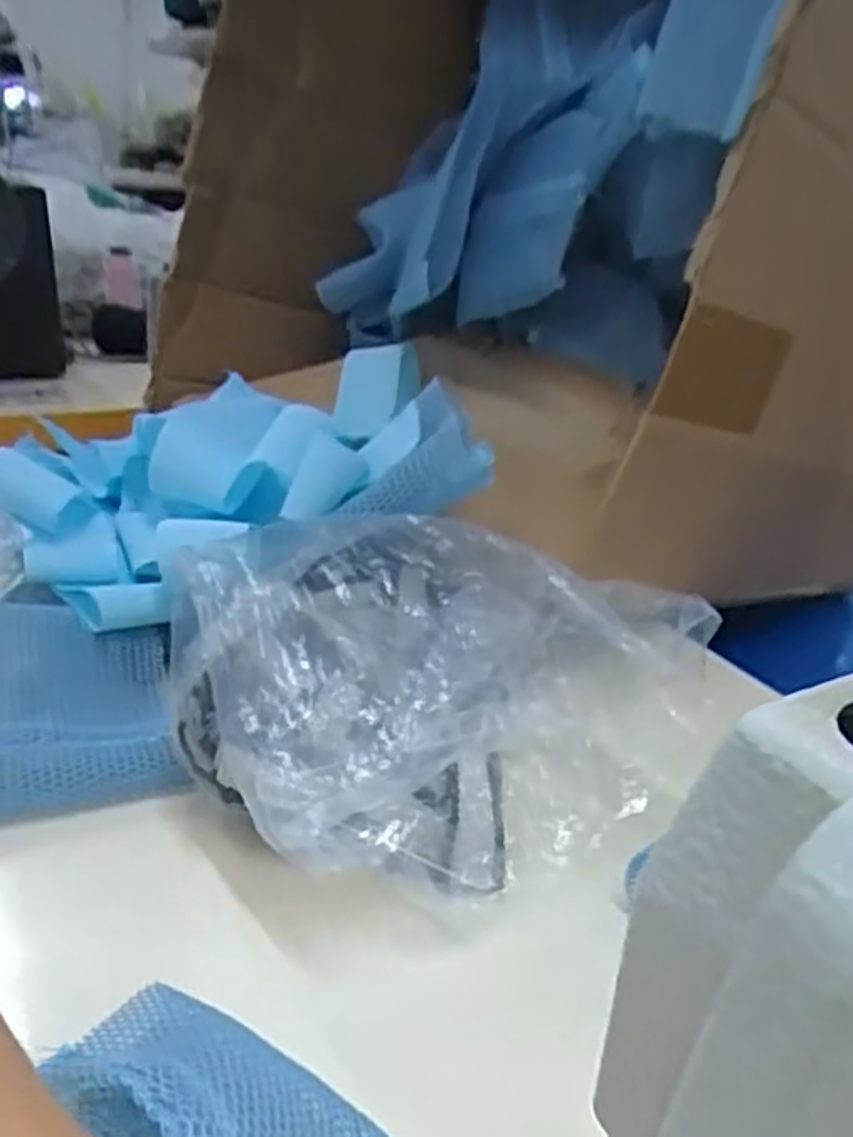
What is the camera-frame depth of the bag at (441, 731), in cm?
41.9
